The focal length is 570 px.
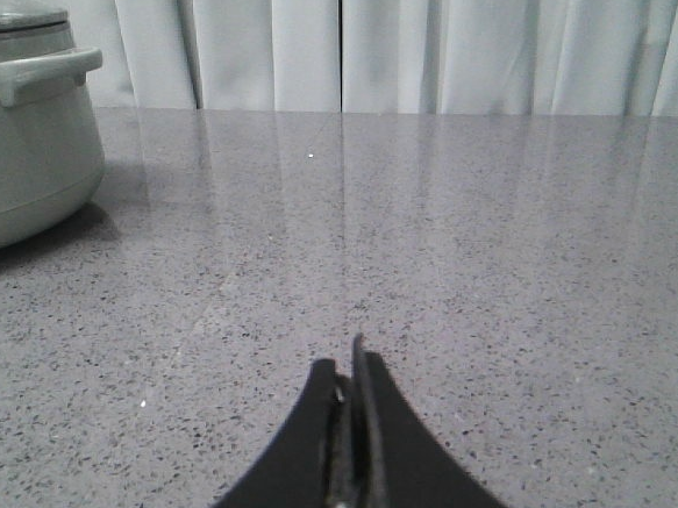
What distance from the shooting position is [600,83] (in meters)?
0.699

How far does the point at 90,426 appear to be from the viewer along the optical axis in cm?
23.6

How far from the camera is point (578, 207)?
0.442 metres

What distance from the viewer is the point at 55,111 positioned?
36.4cm

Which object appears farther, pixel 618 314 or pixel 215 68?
pixel 215 68

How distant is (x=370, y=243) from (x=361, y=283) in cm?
5.4

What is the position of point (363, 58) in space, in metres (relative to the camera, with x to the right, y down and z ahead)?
(0.031, -0.248, 0.725)

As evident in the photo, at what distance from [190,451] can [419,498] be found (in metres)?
0.175

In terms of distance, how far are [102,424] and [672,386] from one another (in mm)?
243

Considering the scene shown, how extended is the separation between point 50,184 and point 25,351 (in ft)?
0.434

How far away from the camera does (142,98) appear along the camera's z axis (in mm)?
782

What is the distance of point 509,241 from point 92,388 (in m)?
0.270

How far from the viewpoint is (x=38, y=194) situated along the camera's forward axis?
36.4cm

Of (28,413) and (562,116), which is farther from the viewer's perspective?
(562,116)

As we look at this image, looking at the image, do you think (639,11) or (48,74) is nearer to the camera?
(48,74)

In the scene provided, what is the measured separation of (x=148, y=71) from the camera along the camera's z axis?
76.3 centimetres

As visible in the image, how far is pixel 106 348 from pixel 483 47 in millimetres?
586

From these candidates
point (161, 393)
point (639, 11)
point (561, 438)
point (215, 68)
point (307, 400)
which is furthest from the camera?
point (215, 68)

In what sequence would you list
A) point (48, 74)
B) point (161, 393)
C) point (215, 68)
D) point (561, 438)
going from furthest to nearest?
point (215, 68)
point (48, 74)
point (161, 393)
point (561, 438)

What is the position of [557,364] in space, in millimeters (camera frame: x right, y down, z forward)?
(101, 51, 268)

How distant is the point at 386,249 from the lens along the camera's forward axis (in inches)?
14.95

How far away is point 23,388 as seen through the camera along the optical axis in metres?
0.257

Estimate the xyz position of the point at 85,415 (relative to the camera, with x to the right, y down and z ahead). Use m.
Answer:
(-0.106, 0.067, 0.241)
